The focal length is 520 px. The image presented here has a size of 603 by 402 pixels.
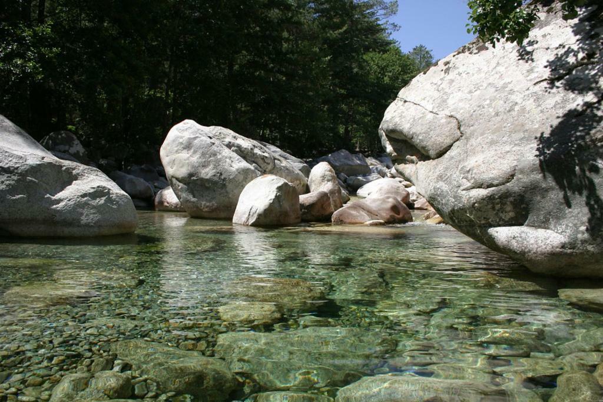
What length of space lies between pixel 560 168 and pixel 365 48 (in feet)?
119

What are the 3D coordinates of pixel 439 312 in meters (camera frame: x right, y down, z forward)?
(0.94, 0.76, 3.54)

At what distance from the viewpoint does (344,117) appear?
33.2 m

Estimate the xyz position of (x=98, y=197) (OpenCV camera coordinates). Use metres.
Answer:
(-2.77, -0.04, 7.03)

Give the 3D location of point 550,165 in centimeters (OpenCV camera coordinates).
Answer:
(195, -28, 405)

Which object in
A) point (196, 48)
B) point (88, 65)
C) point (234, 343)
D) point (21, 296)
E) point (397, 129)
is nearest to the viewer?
point (234, 343)

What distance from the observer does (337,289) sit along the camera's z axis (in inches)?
167

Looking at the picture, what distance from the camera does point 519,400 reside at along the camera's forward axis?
2.23 metres

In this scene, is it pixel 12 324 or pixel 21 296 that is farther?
pixel 21 296

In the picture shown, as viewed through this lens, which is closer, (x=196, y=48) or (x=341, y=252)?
(x=341, y=252)

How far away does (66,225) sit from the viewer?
22.4 ft

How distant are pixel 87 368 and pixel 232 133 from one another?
31.2ft

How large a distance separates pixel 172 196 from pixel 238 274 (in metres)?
7.78

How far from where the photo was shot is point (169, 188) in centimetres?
1248

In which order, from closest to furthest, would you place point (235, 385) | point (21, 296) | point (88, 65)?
1. point (235, 385)
2. point (21, 296)
3. point (88, 65)

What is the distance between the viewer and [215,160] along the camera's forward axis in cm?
1048

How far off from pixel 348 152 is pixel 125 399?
2493 centimetres

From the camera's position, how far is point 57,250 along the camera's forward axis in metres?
5.89

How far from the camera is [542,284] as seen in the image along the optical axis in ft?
14.0

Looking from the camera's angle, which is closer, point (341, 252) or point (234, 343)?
point (234, 343)

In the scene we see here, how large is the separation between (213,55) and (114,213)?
16.9 meters

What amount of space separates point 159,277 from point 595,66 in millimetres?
4097

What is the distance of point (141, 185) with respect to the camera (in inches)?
543
